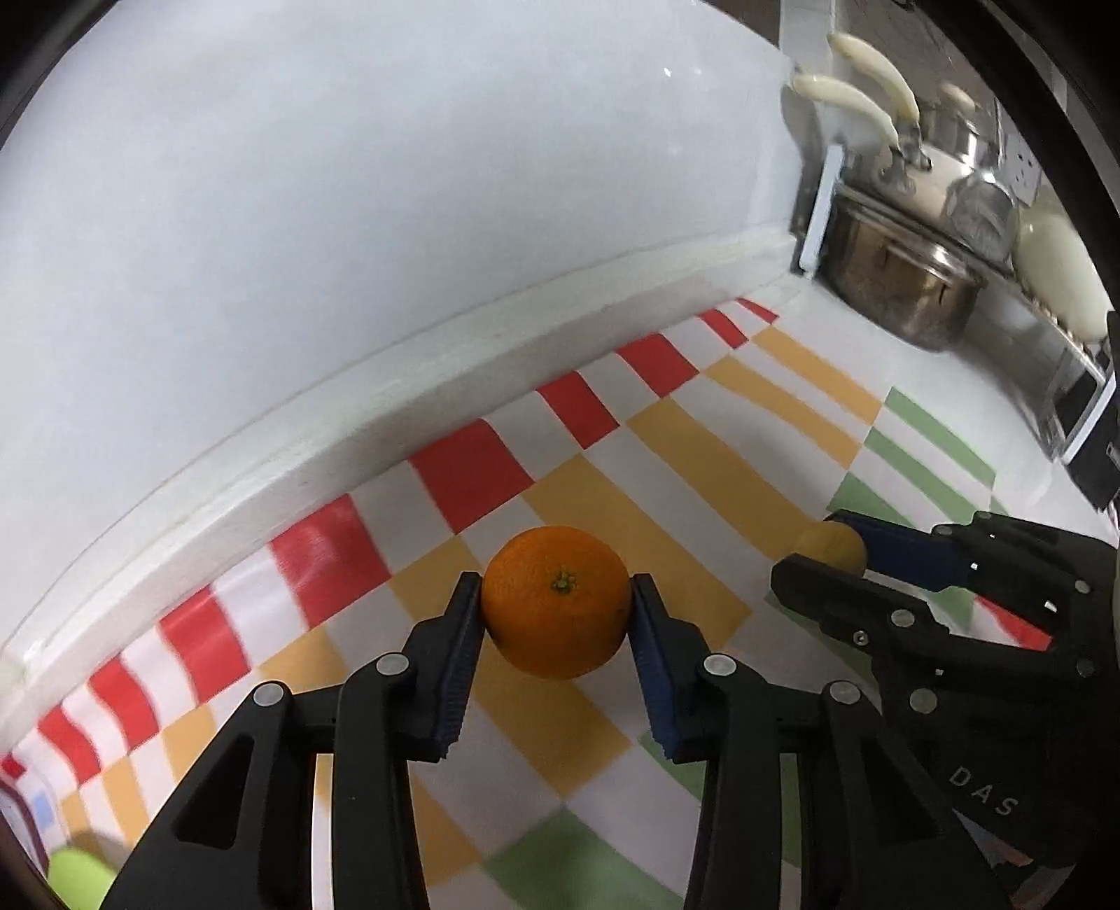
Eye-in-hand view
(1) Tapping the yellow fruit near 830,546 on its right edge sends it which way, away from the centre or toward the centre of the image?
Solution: toward the centre
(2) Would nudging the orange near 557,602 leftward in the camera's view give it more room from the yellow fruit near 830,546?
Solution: yes
